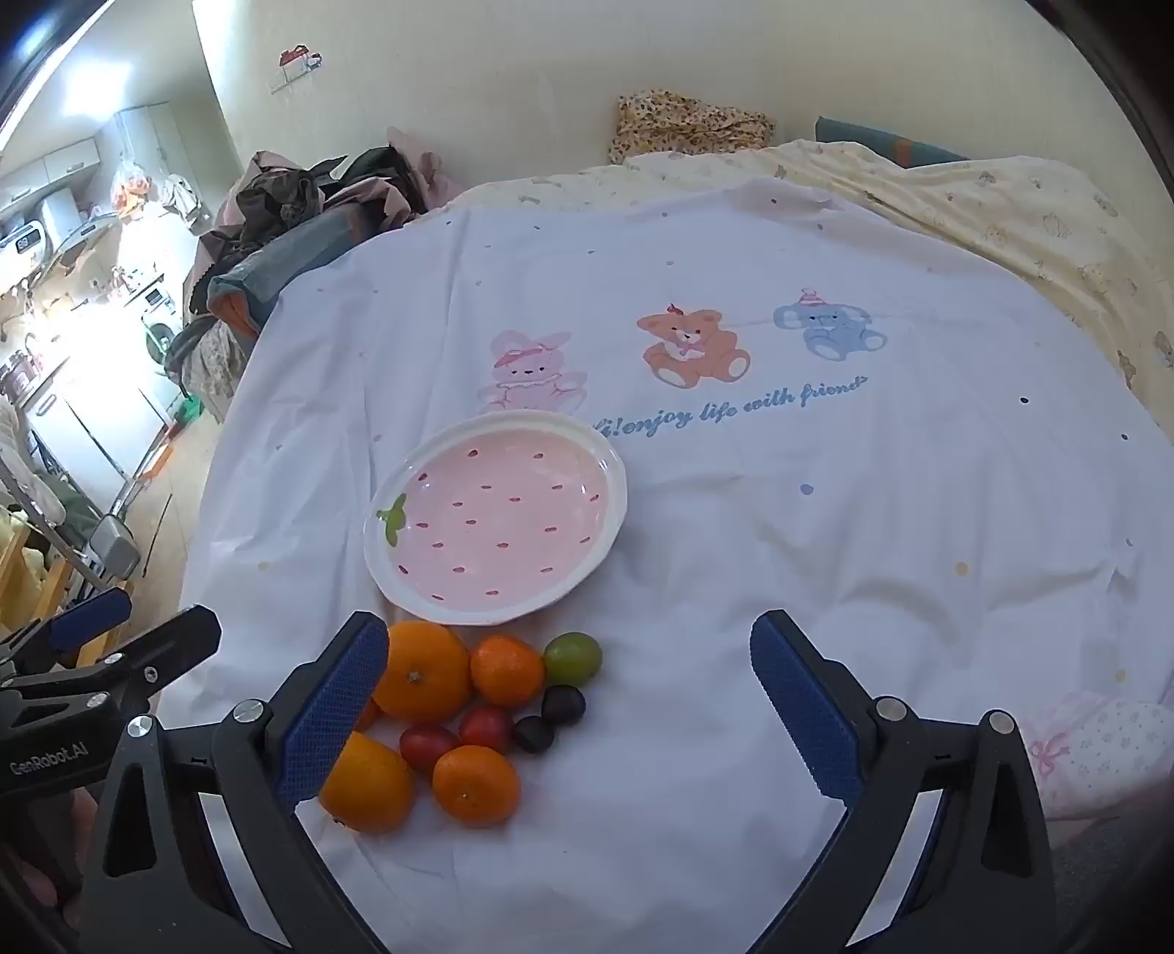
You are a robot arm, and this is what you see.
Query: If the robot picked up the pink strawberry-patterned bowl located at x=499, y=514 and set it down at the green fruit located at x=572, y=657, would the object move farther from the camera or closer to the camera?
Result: closer
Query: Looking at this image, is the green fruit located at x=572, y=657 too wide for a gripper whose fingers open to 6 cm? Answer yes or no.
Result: no
